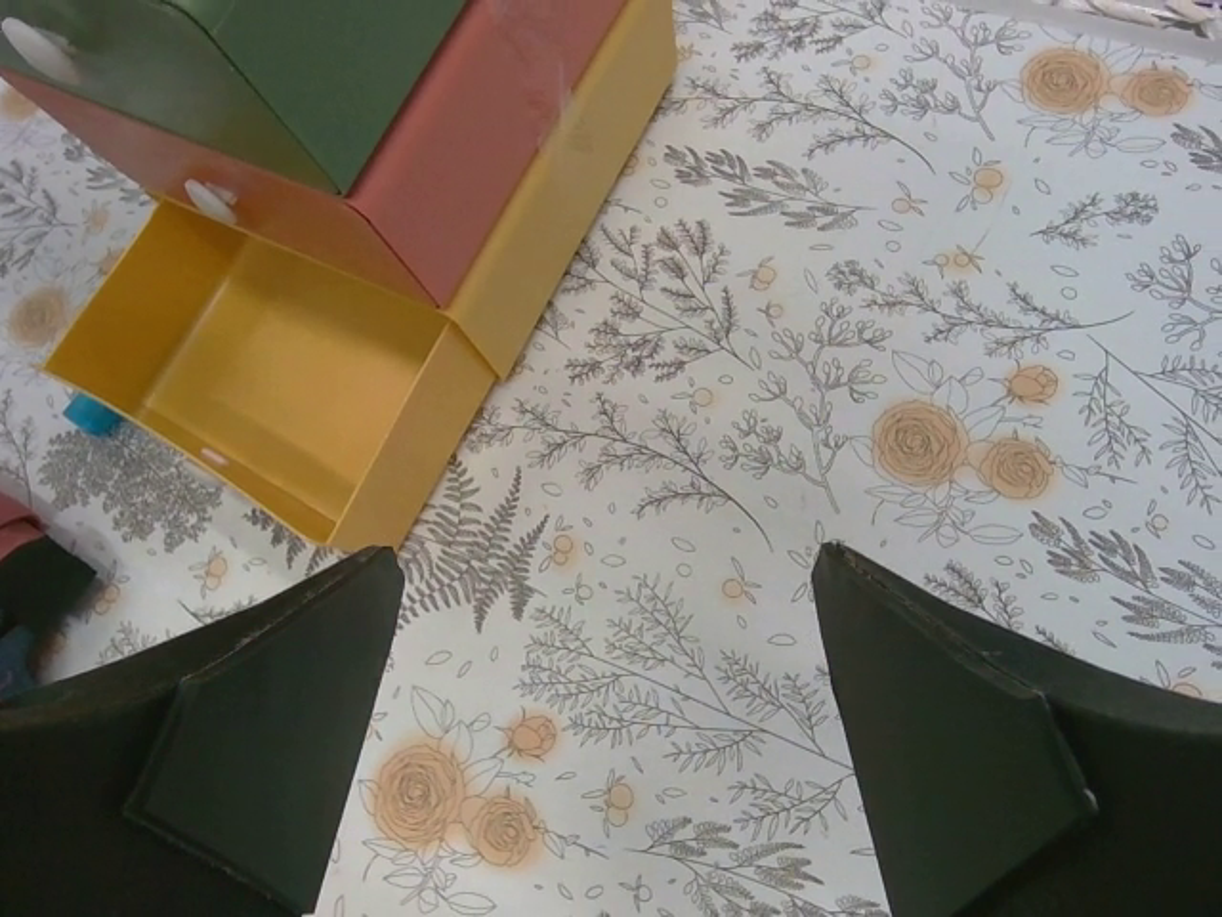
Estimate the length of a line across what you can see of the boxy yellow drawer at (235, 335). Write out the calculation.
Physical size ≈ 19.3 cm
Endpoints: (120, 262), (443, 469)
Size in pixels = √((443 - 120)² + (469 - 262)²) = 384 px
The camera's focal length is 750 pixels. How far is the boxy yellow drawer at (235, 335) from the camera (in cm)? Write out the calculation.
Depth = focal length × physical size / size in pixels = 750 × 19.3 / 384 = 37.7 cm
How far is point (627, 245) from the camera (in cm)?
38.2
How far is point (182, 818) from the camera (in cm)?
7.5
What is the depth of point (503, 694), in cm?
32.9
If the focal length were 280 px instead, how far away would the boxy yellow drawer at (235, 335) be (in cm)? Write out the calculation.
Depth = focal length × physical size / size in pixels = 280 × 19.3 / 384 = 14.1 cm
